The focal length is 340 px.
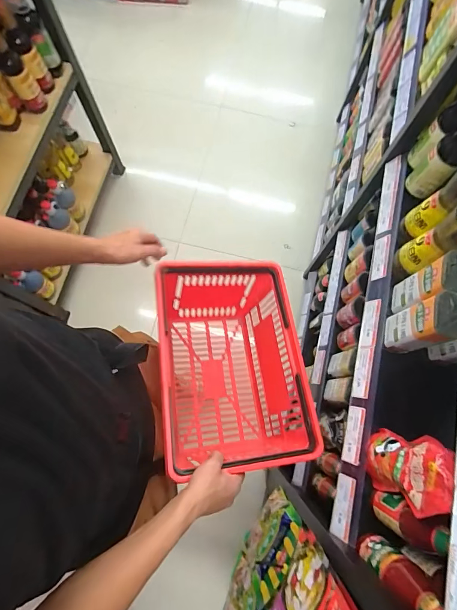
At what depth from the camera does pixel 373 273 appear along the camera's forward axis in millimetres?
684

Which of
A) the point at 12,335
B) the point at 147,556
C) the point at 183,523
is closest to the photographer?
the point at 12,335

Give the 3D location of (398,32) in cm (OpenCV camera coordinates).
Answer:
(49.4, -79.0, 97.4)

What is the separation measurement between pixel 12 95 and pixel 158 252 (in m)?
0.723

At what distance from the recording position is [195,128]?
5.468ft

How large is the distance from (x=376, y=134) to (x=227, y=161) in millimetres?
1008

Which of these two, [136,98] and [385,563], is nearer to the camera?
[385,563]

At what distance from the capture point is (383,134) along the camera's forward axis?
3.096ft

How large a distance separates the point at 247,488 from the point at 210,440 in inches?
23.51

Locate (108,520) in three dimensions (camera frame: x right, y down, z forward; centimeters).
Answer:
(-14.5, 26.0, 40.5)

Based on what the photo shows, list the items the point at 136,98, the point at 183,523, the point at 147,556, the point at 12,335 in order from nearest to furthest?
the point at 12,335
the point at 147,556
the point at 183,523
the point at 136,98

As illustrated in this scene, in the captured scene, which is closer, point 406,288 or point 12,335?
point 12,335

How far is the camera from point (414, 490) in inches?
17.34

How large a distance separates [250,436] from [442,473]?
1.450ft

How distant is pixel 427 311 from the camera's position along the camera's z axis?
1.610ft

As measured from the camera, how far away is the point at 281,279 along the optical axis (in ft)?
2.468

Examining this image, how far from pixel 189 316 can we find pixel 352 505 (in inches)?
21.04

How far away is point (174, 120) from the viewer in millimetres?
1656

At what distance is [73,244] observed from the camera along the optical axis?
526mm

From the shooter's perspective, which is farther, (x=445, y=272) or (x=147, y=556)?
(x=445, y=272)

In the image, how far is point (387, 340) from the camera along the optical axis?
588mm

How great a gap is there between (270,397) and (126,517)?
421 mm

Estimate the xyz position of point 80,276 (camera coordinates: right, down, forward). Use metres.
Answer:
(-0.527, -0.101, 1.195)
